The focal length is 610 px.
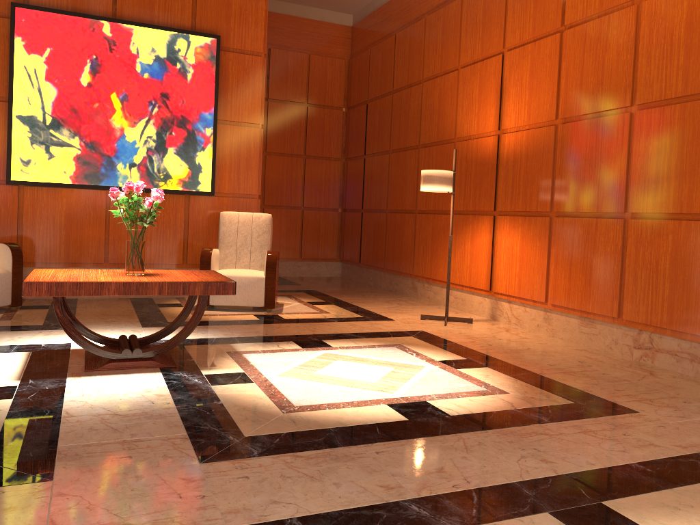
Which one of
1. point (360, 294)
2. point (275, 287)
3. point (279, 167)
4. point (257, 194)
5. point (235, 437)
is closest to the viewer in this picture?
point (235, 437)

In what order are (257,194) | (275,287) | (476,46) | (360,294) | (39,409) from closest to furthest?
(39,409), (275,287), (476,46), (257,194), (360,294)

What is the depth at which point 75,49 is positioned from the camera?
6.02 m

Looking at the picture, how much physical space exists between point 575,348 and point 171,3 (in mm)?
5243

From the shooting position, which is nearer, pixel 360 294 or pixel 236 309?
pixel 236 309

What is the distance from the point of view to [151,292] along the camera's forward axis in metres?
3.53

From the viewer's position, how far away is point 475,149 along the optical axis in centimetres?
636

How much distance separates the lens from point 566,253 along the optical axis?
16.7 ft

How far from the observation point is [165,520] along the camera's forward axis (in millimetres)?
1870

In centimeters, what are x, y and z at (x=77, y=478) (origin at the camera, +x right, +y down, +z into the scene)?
(-96, 84, 213)

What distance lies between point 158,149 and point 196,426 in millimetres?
4303

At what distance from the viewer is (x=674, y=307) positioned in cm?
415

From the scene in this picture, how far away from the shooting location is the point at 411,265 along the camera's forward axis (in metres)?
7.53

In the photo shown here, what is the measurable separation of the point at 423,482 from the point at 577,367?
235cm

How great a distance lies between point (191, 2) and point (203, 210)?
7.34ft

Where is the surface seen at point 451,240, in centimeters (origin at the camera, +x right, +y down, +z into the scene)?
(97, 3, 579)

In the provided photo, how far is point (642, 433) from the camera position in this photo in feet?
9.46

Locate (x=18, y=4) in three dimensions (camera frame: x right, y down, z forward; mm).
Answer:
(-3179, -2240, 5801)

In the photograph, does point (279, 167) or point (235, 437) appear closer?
point (235, 437)

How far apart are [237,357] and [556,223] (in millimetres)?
2947

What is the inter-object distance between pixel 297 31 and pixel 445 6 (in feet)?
9.88

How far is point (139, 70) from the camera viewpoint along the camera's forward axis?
20.6ft

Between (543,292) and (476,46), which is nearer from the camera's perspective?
(543,292)
